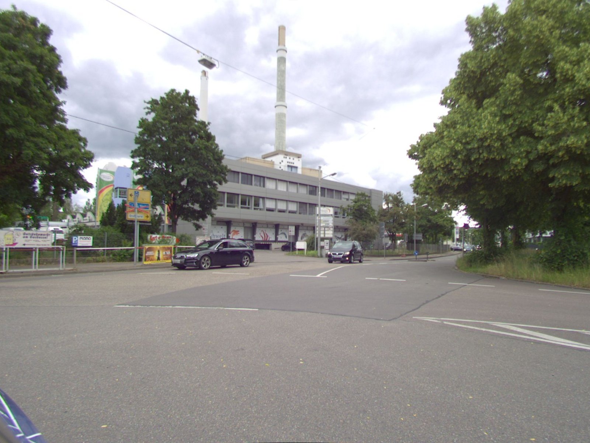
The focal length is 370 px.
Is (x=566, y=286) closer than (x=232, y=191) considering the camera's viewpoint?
Yes

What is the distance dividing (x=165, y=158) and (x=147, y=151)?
6.07 feet

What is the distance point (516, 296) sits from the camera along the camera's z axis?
1000 cm

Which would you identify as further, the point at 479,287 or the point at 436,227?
the point at 436,227

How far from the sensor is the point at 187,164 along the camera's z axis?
24.1 m

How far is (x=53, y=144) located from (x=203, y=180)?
27.8 feet

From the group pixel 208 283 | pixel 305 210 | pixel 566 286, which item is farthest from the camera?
pixel 305 210

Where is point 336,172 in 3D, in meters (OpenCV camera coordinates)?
(4.12, -4.74, 37.02)

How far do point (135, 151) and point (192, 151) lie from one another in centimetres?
390

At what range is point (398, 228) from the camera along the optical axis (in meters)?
56.8

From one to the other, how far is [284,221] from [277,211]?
6.63 feet

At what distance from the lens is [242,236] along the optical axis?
56.6 m

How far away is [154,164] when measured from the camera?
27.1 meters

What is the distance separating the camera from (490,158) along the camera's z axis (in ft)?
52.3

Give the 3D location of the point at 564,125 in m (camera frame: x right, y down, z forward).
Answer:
(9.60, -3.32, 13.11)

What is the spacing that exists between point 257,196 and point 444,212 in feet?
132

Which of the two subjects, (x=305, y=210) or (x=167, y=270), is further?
(x=305, y=210)

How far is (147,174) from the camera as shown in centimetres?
2429

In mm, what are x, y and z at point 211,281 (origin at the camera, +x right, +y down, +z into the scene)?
(-2798, 1938, 12355)

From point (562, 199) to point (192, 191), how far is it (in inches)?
813

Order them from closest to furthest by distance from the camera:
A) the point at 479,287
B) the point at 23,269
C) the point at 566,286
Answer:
the point at 479,287 < the point at 566,286 < the point at 23,269

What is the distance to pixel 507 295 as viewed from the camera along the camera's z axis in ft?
33.2

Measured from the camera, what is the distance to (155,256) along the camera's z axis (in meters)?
18.4
